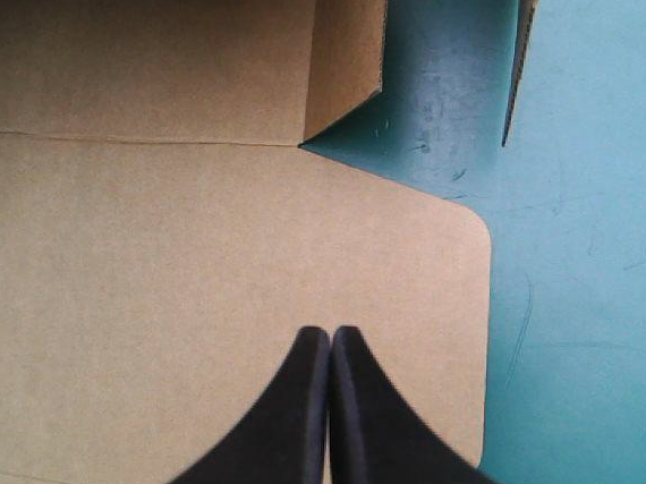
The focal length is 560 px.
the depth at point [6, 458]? It's roughly 29.9cm from the lens.
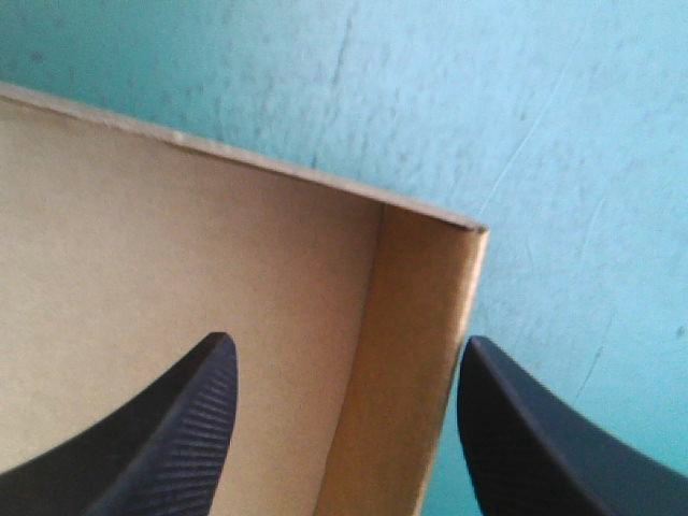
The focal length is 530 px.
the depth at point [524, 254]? It's roughly 23.0cm from the lens.
